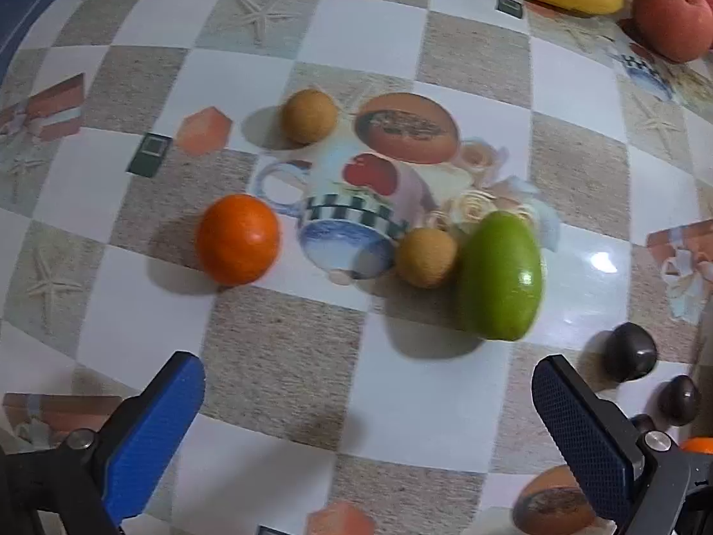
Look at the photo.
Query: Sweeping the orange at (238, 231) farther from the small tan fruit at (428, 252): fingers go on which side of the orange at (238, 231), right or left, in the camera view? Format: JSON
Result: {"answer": "right"}
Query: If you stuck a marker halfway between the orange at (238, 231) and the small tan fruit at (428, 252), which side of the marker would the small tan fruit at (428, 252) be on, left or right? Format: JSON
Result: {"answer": "right"}
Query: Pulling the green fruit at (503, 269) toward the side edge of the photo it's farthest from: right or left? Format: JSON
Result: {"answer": "left"}
